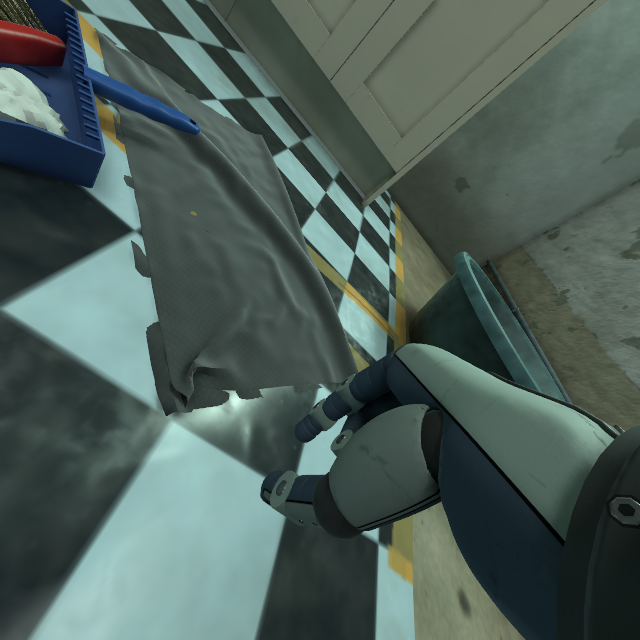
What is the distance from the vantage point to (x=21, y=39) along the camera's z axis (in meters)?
0.291

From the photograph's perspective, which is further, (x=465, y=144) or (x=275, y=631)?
(x=465, y=144)

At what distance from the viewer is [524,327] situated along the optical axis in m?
1.196

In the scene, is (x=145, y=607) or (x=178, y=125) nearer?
(x=145, y=607)

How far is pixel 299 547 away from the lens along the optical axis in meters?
0.285

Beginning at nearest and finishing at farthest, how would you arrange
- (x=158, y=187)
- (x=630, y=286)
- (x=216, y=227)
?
(x=158, y=187) < (x=216, y=227) < (x=630, y=286)

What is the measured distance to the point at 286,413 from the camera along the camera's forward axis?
35.2 cm

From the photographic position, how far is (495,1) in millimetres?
716

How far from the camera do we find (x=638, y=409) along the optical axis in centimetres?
79.5

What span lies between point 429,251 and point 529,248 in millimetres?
500

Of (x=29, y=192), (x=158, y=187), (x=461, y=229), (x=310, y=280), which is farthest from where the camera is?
(x=461, y=229)

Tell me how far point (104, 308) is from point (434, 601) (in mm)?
530

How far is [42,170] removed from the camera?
273 mm

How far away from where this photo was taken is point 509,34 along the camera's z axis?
0.744 meters

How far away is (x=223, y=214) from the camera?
0.445 metres

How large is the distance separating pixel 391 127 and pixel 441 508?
1.013 metres

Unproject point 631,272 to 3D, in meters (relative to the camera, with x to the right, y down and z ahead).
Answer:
(1.142, -0.174, 1.060)

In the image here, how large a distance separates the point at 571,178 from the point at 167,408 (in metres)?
1.880

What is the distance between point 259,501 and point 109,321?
21.7 centimetres

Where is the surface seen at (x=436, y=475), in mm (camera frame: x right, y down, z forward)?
(28, 38, 70)

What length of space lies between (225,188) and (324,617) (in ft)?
1.845

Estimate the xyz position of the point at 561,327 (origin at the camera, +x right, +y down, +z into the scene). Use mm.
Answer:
(926, 29, 1109)

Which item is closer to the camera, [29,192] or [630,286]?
[29,192]
